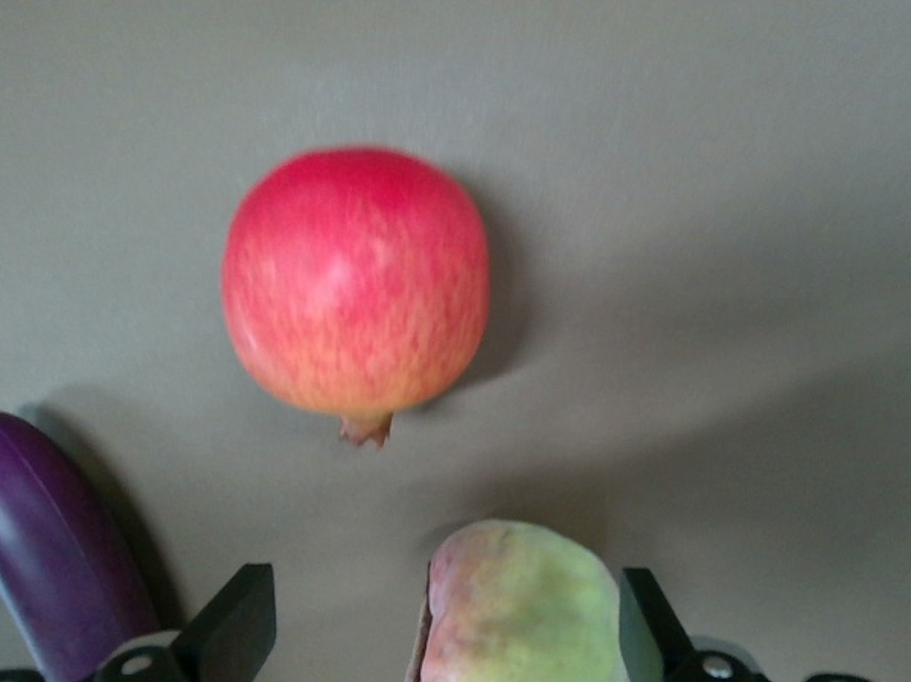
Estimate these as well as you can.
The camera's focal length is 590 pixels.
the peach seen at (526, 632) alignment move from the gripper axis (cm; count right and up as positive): 2.0, -1.1
